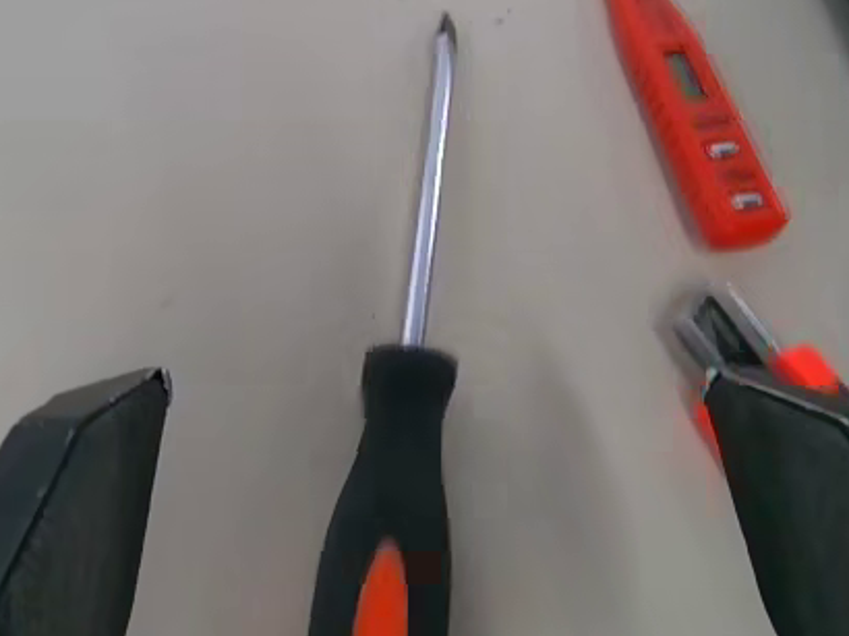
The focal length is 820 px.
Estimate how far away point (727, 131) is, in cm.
19.6
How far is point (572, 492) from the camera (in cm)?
16.4
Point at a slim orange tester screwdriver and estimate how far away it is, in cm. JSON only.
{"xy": [709, 150], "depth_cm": 19.3}
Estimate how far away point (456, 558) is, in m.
0.156
